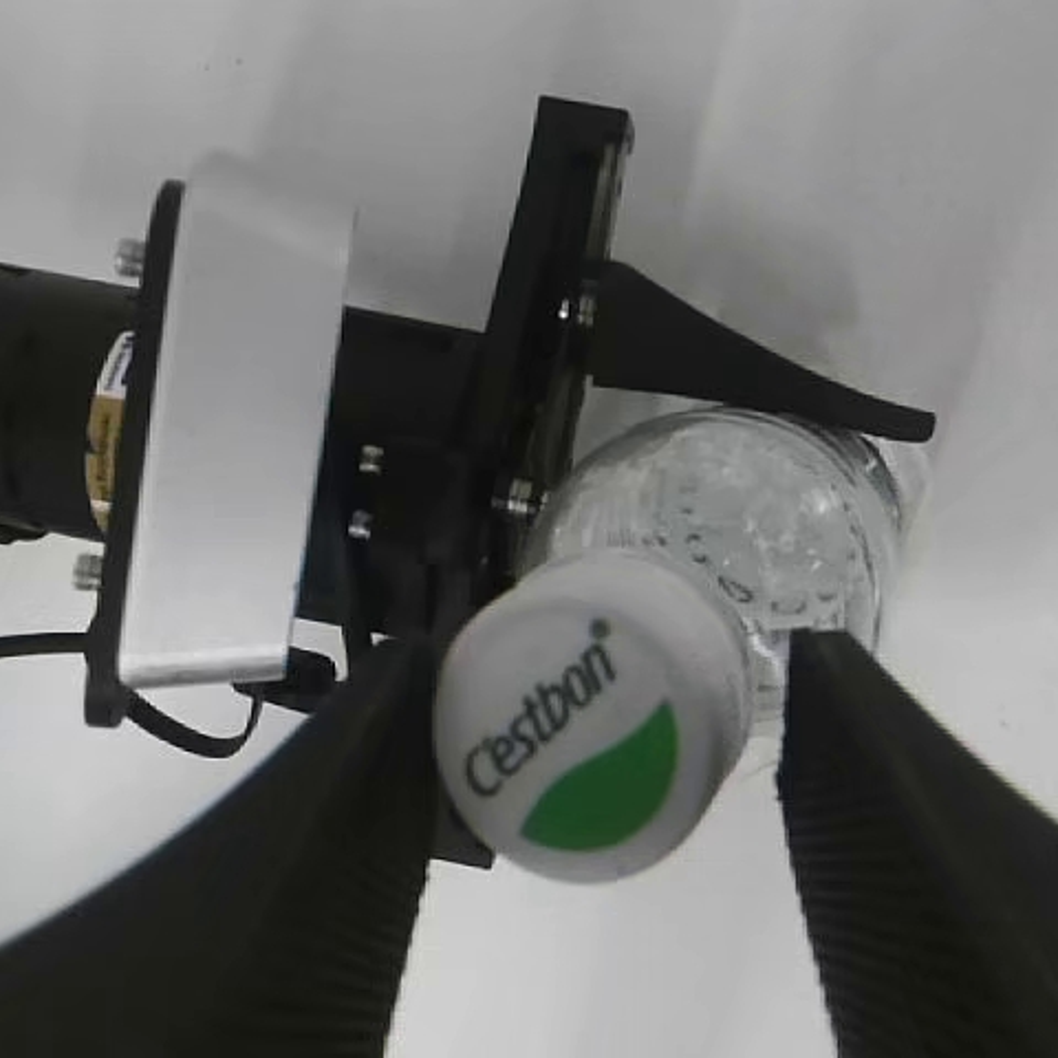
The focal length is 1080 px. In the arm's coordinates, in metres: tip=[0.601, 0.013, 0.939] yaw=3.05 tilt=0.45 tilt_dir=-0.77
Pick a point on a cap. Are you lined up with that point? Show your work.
Cap: pixel (585, 741)
Spot straight below the gripper: (612, 716)
Gap right in the image: about 0.003 m
Gap up in the image: about 0.003 m
Image right, in the arm's axes = (cos(yaw), sin(yaw)) = (cos(3.05), sin(3.05)) = (-0.996, 0.091)
Image up, in the arm's axes = (-sin(yaw), cos(yaw)) = (-0.091, -0.996)
Move = gap right * image right + gap up * image up = 0.003 * (-0.996, 0.091) + 0.003 * (-0.091, -0.996) = (-0.003, -0.003) m
New position = tip + move = (0.601, 0.013) + (-0.003, -0.003) = (0.598, 0.010) m
Length of the move = sqrt((-0.003)^2 + (-0.003)^2) = 0.004 m
Lined up (within 0.02 m)? 0.004 < 0.02, so yes
